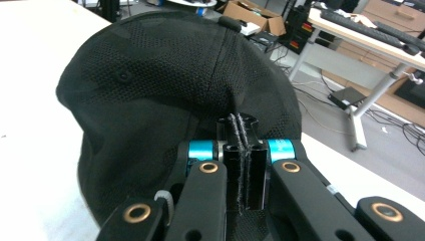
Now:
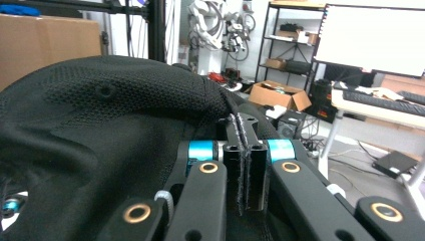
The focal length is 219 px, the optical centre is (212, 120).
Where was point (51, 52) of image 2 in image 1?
out of view
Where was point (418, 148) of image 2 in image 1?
[372, 81]
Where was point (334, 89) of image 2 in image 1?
[313, 8]
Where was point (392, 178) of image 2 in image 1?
[341, 109]
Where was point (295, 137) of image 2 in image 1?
[263, 57]
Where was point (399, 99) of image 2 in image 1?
[372, 27]
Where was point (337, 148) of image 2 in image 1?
[300, 78]
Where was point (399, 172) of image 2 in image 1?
[349, 104]
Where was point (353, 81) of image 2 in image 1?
[334, 3]
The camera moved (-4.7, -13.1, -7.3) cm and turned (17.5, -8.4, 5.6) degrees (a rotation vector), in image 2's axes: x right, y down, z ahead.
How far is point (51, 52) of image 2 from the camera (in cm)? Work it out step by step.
Match in image 1: out of view, so can't triangulate
Estimated depth ≈ 140.5 cm
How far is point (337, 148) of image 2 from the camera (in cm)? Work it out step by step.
Match in image 1: (300, 78)
Lens distortion: small
Corrected for the turn = (300, 78) rotated by (-17.5, 8.4, -5.6) degrees = (336, 134)
Parallax in y = 134 - 148 = -14 px
Pixels from centre = 134 - 120 = 14 px
Depth = (focal length · move down - pixels from centre · move ahead) / parallax = (219 · (-13.1) - 14 · (-7.3)) / (-14) = (-2868.9 - (-102.2)) / (-14) = -2766.7 / (-14) = 197.6 cm
